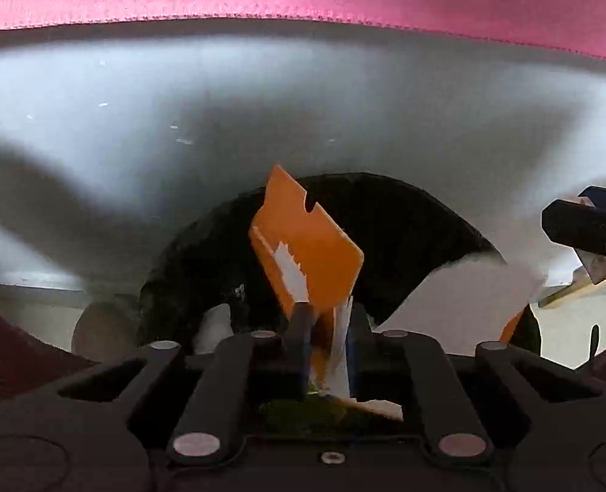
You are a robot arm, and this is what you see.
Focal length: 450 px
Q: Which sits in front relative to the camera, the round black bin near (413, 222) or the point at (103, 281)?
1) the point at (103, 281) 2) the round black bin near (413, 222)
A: 2
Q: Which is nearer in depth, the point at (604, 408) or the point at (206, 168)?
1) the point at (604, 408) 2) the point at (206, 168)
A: 1
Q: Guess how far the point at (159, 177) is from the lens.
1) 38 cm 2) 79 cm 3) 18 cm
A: 1
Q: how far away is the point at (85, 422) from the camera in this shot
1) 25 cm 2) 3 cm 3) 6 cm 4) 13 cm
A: 3
